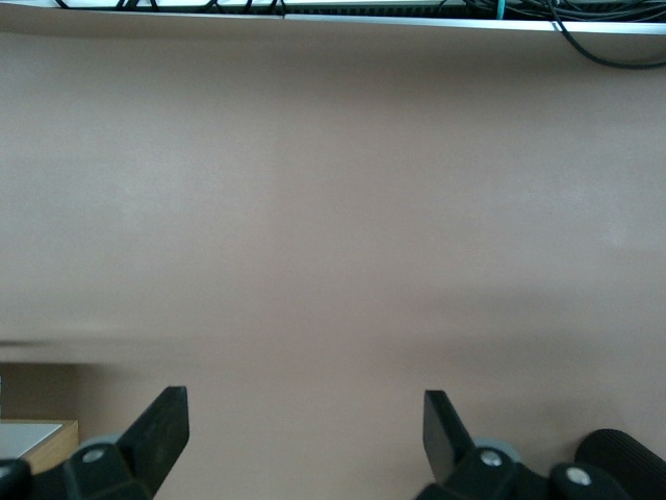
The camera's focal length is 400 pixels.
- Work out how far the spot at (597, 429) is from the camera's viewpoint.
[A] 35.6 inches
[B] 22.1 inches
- B
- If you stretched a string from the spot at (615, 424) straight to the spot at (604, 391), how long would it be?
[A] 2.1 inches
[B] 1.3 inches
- A
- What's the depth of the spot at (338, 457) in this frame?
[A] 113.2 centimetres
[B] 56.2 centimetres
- B
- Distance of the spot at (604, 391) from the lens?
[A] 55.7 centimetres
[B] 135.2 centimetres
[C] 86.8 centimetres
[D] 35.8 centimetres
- A
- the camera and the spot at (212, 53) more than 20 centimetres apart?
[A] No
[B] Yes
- B
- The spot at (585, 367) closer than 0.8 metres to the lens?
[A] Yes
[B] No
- A
